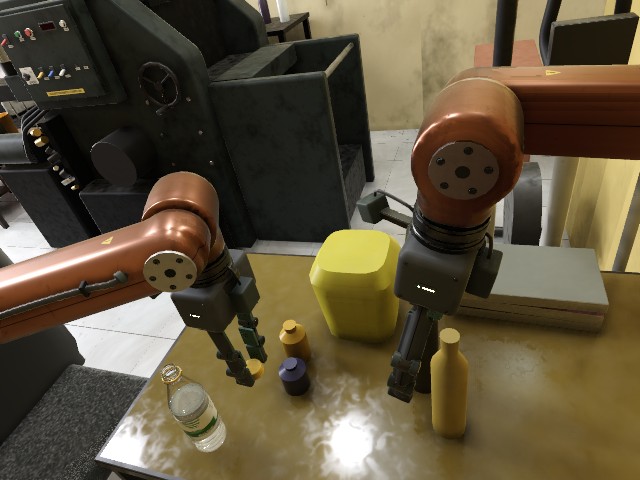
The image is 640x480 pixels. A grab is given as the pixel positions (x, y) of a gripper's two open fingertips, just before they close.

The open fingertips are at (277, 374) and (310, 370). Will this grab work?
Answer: Yes

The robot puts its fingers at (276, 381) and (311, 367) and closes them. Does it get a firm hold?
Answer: Yes

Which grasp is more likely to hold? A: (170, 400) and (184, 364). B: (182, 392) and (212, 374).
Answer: A

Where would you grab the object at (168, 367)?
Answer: [[161, 392], [190, 372]]

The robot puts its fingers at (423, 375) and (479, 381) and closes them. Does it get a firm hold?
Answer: No

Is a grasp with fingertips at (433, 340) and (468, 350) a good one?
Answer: Yes

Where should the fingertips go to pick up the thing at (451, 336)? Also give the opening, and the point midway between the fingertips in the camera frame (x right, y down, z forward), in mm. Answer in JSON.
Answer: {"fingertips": [[428, 344], [470, 358]], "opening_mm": 62, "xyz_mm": [189, 163, 613]}

